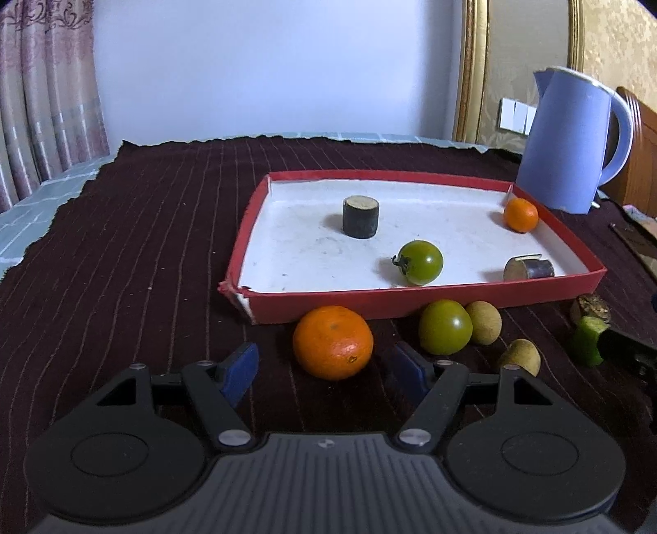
[request] If you measured from the camera, how much farther would pixel (413, 22) be than pixel (218, 426)? I need it in inches. Leave out the unit.
[reply] 22.0
[request] camera to pixel (402, 282) longer than camera to pixel (529, 199)?
[reply] no
[request] Estimate depth: pixel (424, 452). I need it in inches. Leave out the unit.
[reply] 2.1
[request] I'm trying to tell which is farther from the camera, pixel (93, 290) or pixel (277, 113).
[reply] pixel (277, 113)
[request] how far is it pixel (402, 282) to pixel (218, 426)
I need it in inches. Leave out the unit.
[reply] 7.4
